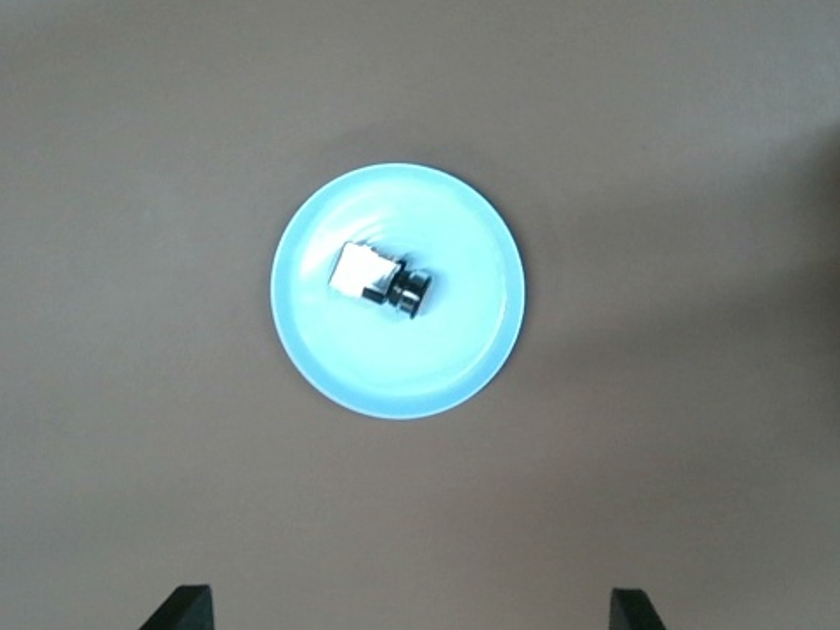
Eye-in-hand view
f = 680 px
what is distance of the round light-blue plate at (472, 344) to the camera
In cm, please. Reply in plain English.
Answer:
Along the camera's viewing axis, the round light-blue plate at (472, 344) is 50.9 cm out.
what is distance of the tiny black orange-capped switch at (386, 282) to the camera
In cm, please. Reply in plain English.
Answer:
Along the camera's viewing axis, the tiny black orange-capped switch at (386, 282) is 49.0 cm out.
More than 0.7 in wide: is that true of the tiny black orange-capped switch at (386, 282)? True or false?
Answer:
true
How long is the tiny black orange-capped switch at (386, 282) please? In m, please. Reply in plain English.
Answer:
The span of the tiny black orange-capped switch at (386, 282) along its longest direction is 0.072 m.
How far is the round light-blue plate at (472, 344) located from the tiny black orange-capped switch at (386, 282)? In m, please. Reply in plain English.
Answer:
The actual distance between the round light-blue plate at (472, 344) and the tiny black orange-capped switch at (386, 282) is close to 0.080 m.
